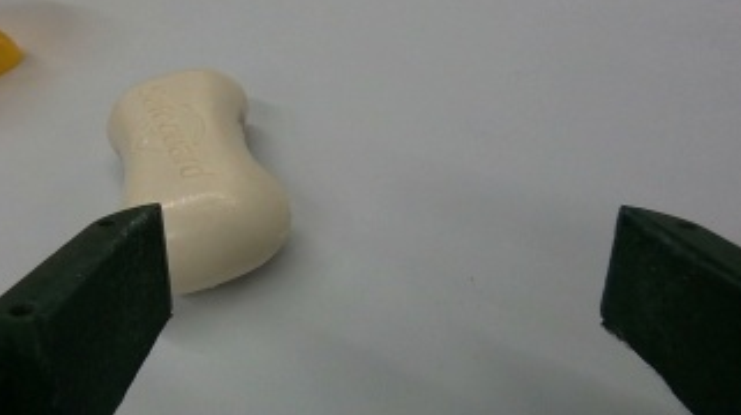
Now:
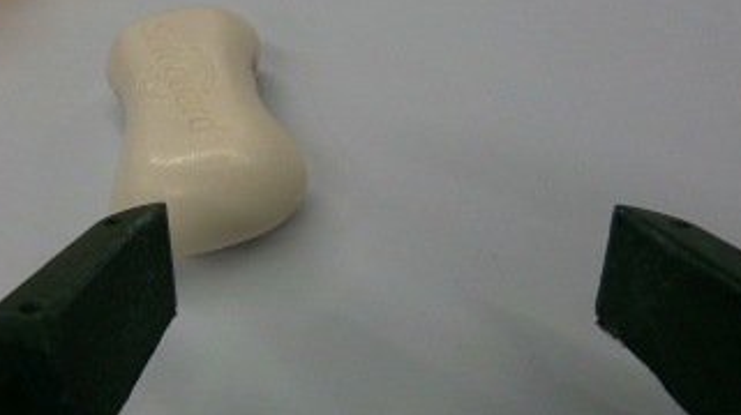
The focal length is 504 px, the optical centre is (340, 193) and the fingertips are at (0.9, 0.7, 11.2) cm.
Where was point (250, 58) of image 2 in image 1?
[238, 113]
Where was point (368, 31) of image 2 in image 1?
[351, 85]
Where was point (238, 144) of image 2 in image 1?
[226, 187]
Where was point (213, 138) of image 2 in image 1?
[202, 183]
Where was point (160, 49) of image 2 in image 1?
[155, 108]
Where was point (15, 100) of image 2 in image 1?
[23, 165]
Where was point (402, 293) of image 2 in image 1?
[391, 322]
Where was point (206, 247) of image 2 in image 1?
[199, 285]
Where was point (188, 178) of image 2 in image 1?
[179, 220]
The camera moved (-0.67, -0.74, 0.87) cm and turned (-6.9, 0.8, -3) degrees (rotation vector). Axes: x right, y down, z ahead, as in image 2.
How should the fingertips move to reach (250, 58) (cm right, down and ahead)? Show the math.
Match in image 1: (238, 113)
Lens distortion: small
With the camera's turn undone = (238, 113) rotated by (6.9, -0.8, 3) degrees = (234, 43)
Parallax in x = 234 - 250 = -16 px
Pixels from centre = 234 - 340 = -106 px
Depth = (focal length * move right - pixels from centre * move ahead) / parallax = (504 * (-0.67) - (-106) * 0.87) / (-16) = (-337.68 - (-92.22)) / (-16) = -245.46 / (-16) = 15.3 cm
Right of the camera = (x - centre x) * depth / focal length = (250 - 340) * 15.3 / 504 = -2.7 cm
Down from the camera = (y - centre y) * depth / focal length = (58 - 193) * 15.3 / 504 = -4.1 cm
From the fingertips = (right, down, depth) - fingertips = (-2.7, -4.1, 15.3) - (0.9, 0.7, 11.2) = (-3.6, -4.8, 4.1) cm
If I closed now, would that point be between the fingertips? no
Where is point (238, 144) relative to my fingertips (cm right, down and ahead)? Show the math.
Match in image 1: (226, 187)
Lens distortion: small
With the camera's turn undone = (226, 187) rotated by (6.9, -0.8, 3) degrees = (220, 120)
Parallax in y = 120 - 144 = -24 px
Pixels from centre = 120 - 193 = -73 px
Depth = (focal length * move down - pixels from centre * move ahead) / parallax = (504 * (-0.74) - (-73) * 0.87) / (-24) = (-372.96 - (-63.51)) / (-24) = -309.45 / (-24) = 12.9 cm
Right of the camera = (x - centre x) * depth / focal length = (238 - 340) * 12.9 / 504 = -2.6 cm
Down from the camera = (y - centre y) * depth / focal length = (144 - 193) * 12.9 / 504 = -1.3 cm
From the fingertips = (right, down, depth) - fingertips = (-2.6, -1.3, 12.9) - (0.9, 0.7, 11.2) = (-3.5, -2.0, 1.7) cm
If I closed now, would that point be between the fingertips? no
